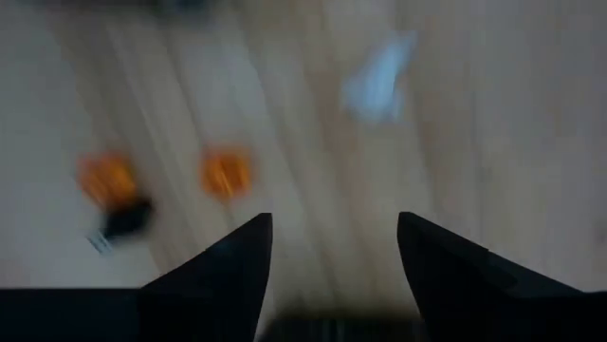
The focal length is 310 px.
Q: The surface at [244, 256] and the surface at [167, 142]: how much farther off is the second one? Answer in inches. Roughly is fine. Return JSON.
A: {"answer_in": 3}
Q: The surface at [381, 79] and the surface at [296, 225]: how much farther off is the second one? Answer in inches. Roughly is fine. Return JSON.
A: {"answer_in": 1}
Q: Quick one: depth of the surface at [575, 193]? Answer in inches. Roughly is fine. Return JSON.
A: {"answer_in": 5}
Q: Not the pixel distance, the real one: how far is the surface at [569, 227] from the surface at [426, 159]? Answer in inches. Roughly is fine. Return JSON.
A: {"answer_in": 3}
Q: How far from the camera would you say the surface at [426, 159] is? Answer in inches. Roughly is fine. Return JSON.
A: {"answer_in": 5}
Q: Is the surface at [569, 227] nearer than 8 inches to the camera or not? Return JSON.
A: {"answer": true}
